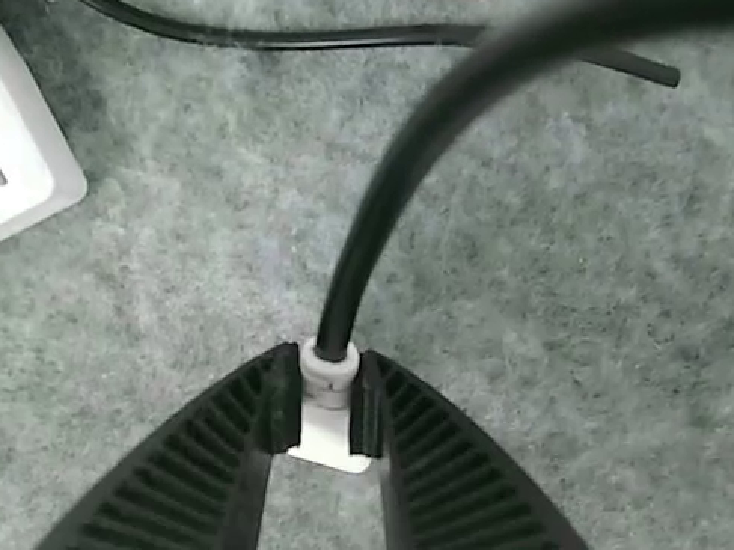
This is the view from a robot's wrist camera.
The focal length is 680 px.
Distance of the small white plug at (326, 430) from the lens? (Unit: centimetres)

13.3

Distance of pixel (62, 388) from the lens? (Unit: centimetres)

16.3

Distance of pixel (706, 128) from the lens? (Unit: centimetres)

15.6

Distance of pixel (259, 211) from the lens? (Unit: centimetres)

15.7

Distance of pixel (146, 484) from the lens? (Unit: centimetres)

9.3

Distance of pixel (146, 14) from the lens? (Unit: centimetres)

14.5

